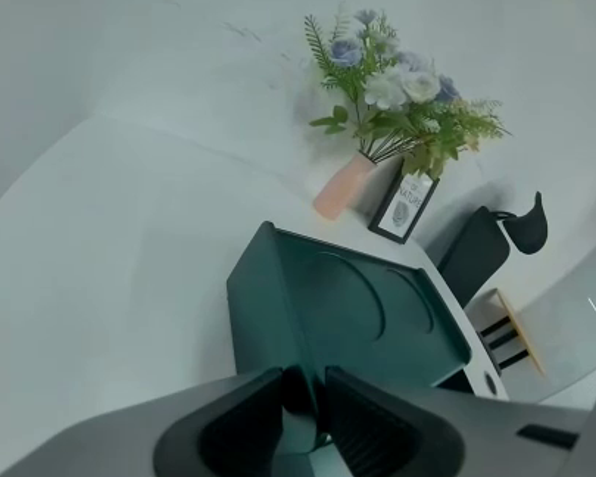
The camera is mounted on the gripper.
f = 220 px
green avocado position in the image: No green avocado in this image.
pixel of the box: column 345, row 306
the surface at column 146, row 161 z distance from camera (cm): 25.3
